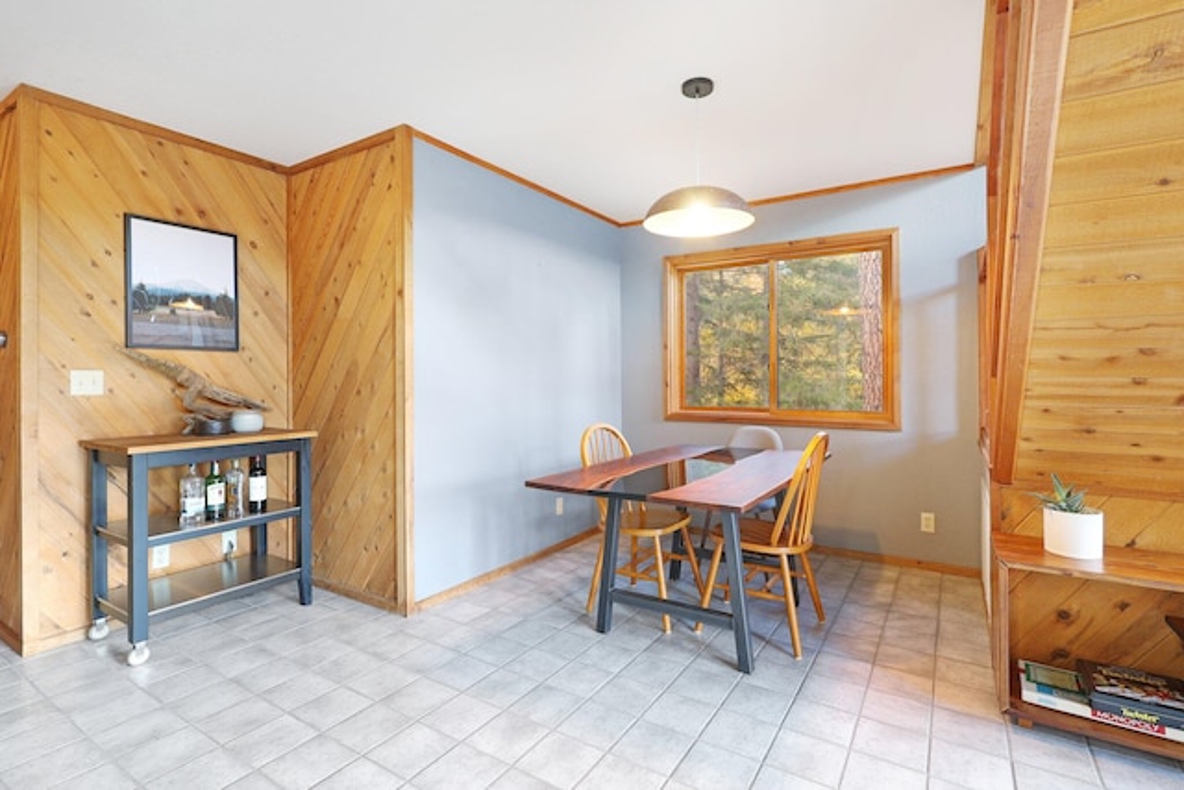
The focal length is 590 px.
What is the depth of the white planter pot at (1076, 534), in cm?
190.2
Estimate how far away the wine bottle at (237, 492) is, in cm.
295.1
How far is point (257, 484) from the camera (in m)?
2.949
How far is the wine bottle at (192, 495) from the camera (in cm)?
273.9
